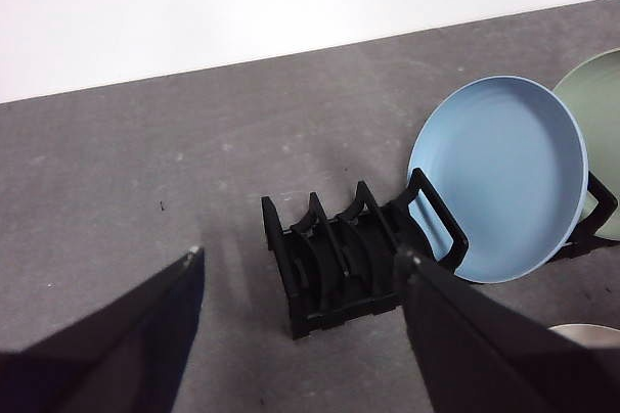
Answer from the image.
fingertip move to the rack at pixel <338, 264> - right 35 mm, down 162 mm, forward 257 mm
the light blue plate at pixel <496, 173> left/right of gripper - right
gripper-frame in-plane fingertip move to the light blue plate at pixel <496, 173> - right 199 mm, down 98 mm
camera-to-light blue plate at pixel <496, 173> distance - 473 mm
